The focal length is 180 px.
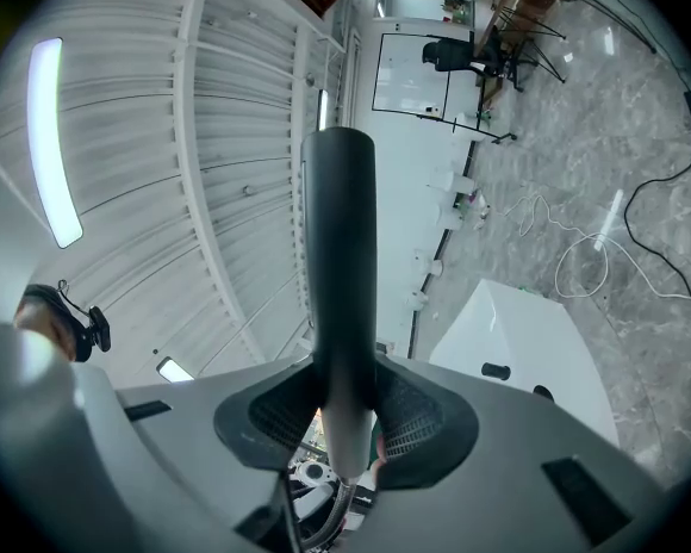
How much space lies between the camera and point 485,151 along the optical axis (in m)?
1.969

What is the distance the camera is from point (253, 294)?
8.494ft

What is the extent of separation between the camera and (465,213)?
264.0 centimetres

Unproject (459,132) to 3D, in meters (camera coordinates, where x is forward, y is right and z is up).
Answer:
(2.243, 1.953, 2.443)

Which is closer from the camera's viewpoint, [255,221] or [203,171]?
[203,171]

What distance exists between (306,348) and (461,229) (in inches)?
152.63

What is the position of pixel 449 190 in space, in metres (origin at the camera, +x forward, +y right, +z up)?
(2.661, 1.809, 1.486)

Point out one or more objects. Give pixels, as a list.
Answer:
- handle (337, 236)

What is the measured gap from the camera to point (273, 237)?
267.7 cm

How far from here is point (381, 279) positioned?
4.764 metres

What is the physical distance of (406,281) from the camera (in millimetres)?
4520

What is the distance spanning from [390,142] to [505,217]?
104.90 inches

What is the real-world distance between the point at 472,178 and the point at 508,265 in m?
2.132

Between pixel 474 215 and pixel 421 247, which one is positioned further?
pixel 421 247

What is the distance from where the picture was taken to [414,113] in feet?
5.333

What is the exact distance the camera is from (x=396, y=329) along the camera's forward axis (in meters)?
4.304

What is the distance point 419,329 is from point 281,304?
3.033 m

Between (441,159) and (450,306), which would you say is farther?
(441,159)
